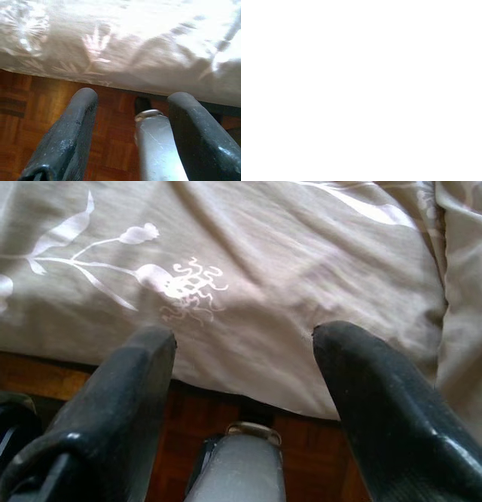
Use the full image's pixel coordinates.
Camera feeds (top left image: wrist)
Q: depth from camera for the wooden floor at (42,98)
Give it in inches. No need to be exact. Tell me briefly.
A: From the lens, the wooden floor at (42,98) is about 28 in away.
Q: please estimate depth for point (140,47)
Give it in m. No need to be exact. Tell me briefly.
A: The distance between the lens and point (140,47) is 0.23 m.
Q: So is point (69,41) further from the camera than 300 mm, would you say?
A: No
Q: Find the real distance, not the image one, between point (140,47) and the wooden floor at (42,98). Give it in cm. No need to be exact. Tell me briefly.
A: A string stretched from point (140,47) to the wooden floor at (42,98) would measure 65 cm.
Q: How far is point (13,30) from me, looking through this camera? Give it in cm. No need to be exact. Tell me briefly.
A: Along the camera's viewing axis, point (13,30) is 25 cm out.
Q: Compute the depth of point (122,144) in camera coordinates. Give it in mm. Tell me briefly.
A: The estimated depth of point (122,144) from the camera is 699 mm.
